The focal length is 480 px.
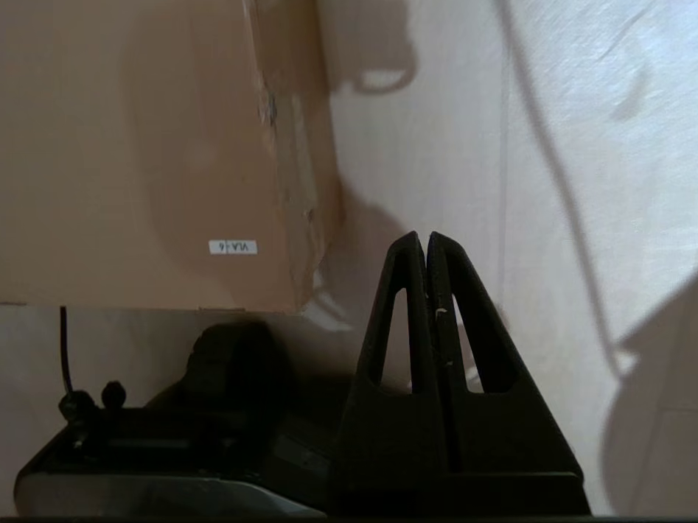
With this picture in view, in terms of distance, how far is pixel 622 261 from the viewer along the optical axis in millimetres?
487

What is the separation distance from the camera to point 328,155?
0.48m

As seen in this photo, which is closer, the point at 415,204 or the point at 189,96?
the point at 189,96

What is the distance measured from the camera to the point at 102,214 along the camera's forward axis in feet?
1.32

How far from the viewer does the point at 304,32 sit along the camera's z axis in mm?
416

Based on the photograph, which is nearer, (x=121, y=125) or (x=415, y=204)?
(x=121, y=125)

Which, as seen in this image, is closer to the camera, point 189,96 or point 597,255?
point 189,96

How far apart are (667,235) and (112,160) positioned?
52.0cm

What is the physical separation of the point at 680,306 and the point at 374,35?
1.417ft

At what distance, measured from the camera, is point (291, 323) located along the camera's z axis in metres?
0.64

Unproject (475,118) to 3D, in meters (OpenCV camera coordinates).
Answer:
(0.123, -0.140, 0.455)

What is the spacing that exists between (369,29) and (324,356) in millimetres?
405

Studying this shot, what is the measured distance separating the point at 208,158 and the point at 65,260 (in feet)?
0.57

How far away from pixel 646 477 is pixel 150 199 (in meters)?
0.68

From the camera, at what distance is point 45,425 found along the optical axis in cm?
88.6

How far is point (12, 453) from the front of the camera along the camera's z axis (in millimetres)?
956

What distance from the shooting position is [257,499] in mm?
404

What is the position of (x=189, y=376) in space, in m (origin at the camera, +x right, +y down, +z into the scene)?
(-0.181, 0.132, 0.559)

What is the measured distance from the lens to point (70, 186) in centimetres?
40.2

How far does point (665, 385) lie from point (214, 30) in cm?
59.5

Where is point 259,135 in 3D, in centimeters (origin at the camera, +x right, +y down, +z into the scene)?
(-6.3, -9.1, 34.6)
